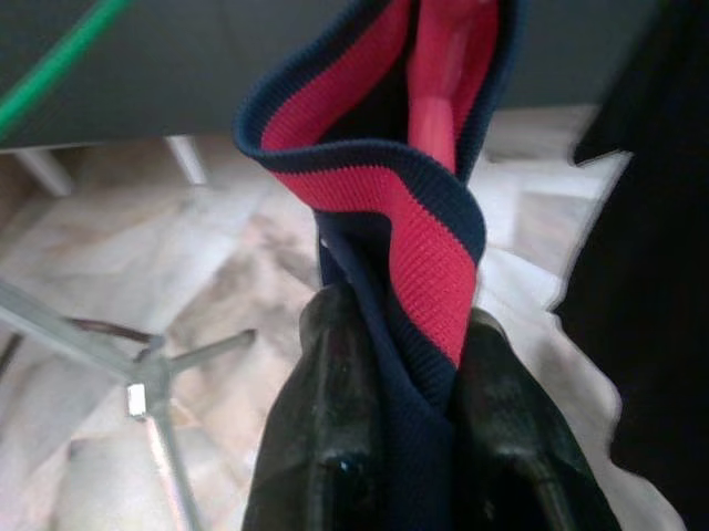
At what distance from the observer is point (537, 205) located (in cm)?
94.8

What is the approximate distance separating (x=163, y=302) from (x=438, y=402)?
0.892 meters

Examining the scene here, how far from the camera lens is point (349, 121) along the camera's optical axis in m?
0.086

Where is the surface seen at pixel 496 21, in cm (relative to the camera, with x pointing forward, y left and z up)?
(7.5, -2.3, 4.1)

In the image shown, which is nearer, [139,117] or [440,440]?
[440,440]

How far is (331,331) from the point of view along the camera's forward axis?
0.067m

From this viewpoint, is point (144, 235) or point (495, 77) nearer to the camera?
point (495, 77)

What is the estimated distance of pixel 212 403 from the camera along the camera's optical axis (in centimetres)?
74.2

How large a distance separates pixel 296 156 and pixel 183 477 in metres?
0.598

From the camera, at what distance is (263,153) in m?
0.073

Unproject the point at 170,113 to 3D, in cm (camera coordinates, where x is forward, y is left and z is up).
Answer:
(87.4, 36.7, 29.9)

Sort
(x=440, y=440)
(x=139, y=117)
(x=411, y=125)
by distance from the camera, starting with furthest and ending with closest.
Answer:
(x=139, y=117), (x=411, y=125), (x=440, y=440)

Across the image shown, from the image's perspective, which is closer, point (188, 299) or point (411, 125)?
point (411, 125)

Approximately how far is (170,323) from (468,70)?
33.61 inches

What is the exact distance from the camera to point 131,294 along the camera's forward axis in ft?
2.885

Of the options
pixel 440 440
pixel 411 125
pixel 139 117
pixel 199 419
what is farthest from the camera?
pixel 139 117

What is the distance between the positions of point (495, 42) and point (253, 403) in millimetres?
739

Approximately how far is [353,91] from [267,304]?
2.602ft

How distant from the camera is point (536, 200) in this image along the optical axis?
0.958 m

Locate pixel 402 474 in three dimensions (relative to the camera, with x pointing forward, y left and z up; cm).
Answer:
(6.0, -0.6, -2.8)

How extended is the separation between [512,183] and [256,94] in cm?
100.5

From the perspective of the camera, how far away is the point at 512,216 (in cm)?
93.6

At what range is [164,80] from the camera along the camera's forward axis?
0.818 m
